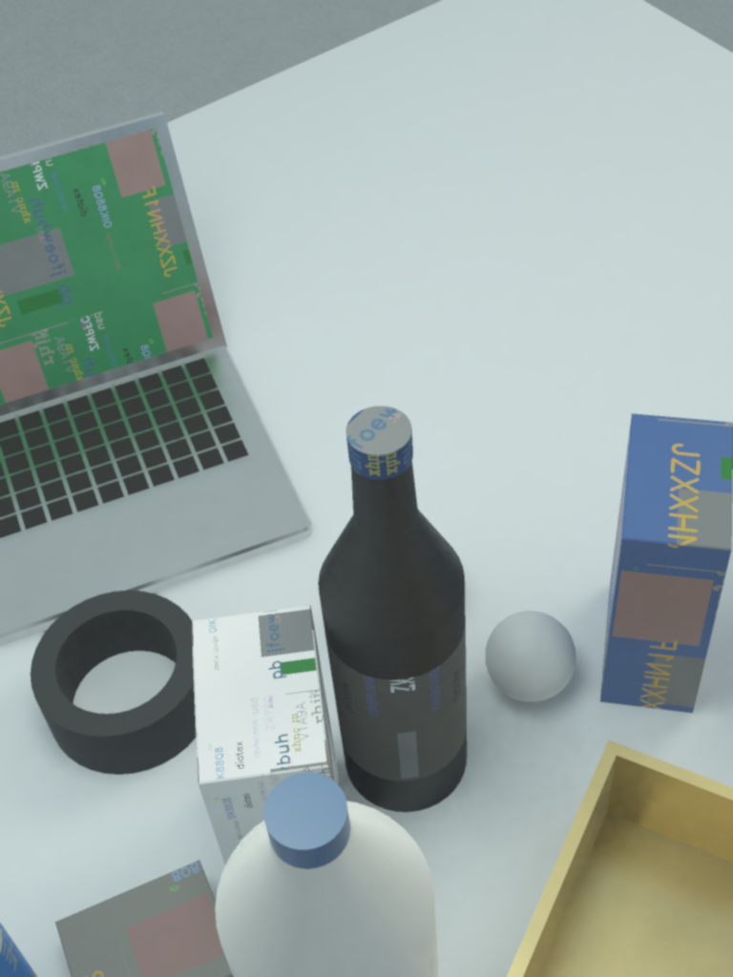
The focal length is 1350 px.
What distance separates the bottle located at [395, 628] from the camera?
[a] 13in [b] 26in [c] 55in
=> b
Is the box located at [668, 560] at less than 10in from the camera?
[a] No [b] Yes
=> a
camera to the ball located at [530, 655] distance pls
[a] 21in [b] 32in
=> b
